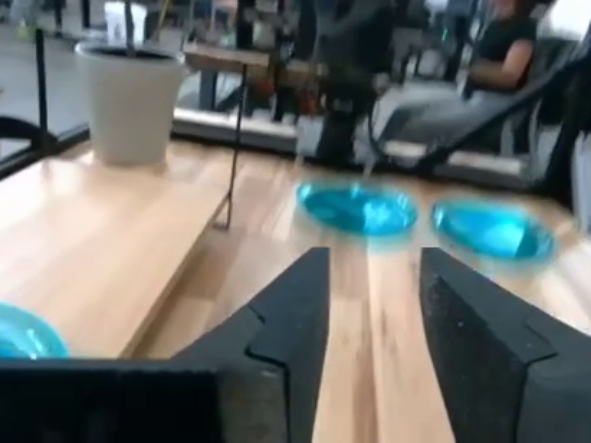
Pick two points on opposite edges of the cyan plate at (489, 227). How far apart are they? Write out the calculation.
True span ~ 15.6 cm
Edge pixels: (432, 217), (553, 242)
Span in the image = sqrt((553 - 432)**2 + (242 - 217)**2) = 124 px
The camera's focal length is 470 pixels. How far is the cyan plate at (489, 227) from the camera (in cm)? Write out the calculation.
Depth = focal length * true span / span in the image = 470 * 15.6 / 124 = 59.1 cm
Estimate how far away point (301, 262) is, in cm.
9.4
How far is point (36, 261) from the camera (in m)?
0.335
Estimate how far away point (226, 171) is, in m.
0.654
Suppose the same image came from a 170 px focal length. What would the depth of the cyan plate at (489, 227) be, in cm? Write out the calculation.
Depth = focal length * true span / span in the image = 170 * 15.6 / 124 = 21.4 cm
